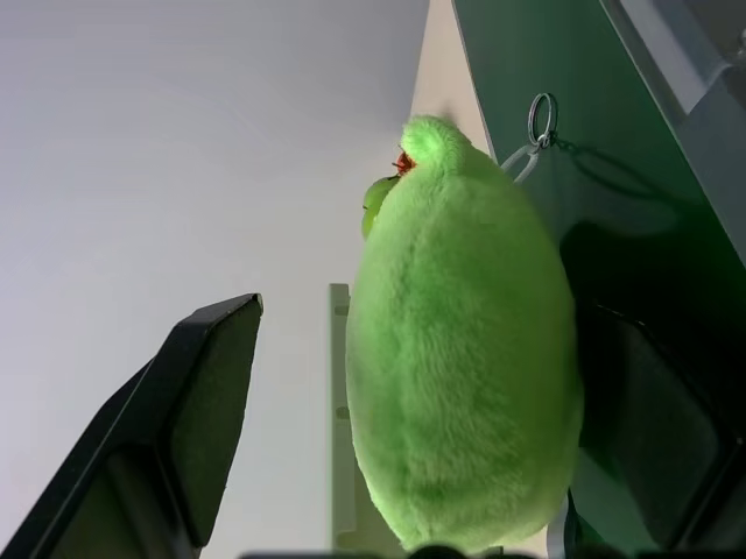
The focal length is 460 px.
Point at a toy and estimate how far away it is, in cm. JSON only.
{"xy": [464, 389], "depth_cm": 7.4}
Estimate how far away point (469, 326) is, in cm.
7.5
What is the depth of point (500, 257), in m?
0.08
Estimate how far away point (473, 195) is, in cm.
8.7
